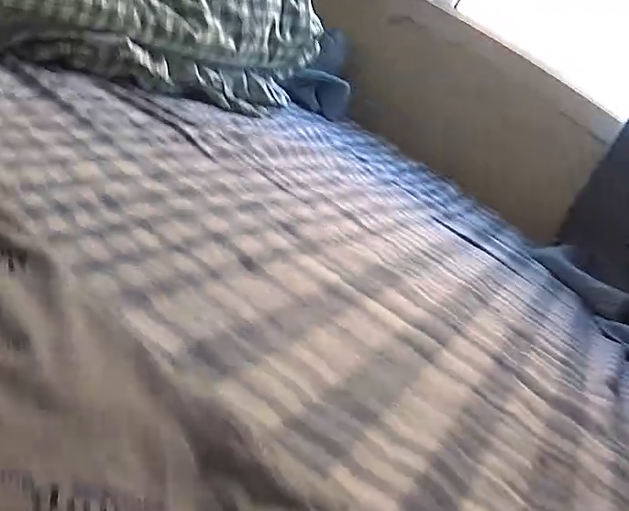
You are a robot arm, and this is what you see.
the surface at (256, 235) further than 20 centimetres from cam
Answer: Yes.
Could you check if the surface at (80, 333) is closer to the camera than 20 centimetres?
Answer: No.
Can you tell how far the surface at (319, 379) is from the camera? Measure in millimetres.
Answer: Approximately 364 millimetres.
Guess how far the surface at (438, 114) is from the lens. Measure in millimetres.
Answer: Approximately 1293 millimetres.
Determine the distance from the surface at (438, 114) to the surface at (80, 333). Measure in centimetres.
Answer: Approximately 112.6 centimetres.
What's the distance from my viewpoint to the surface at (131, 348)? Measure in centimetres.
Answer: Approximately 26.9 centimetres.
